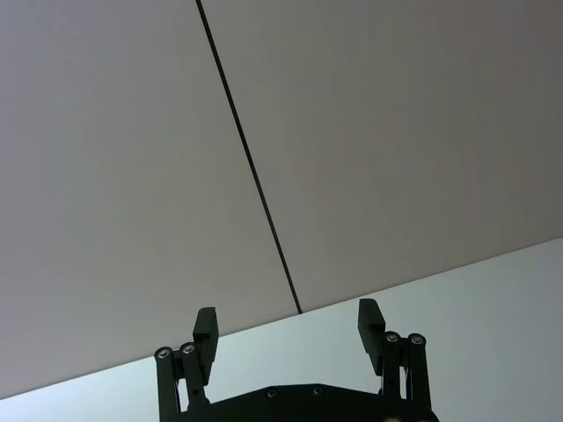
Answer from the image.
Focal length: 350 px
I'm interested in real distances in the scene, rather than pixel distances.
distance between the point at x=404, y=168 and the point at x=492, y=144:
9.3cm
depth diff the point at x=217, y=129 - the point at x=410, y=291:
-8.7cm
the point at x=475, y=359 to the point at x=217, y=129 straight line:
33.1cm
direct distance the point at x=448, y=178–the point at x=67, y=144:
38.3cm
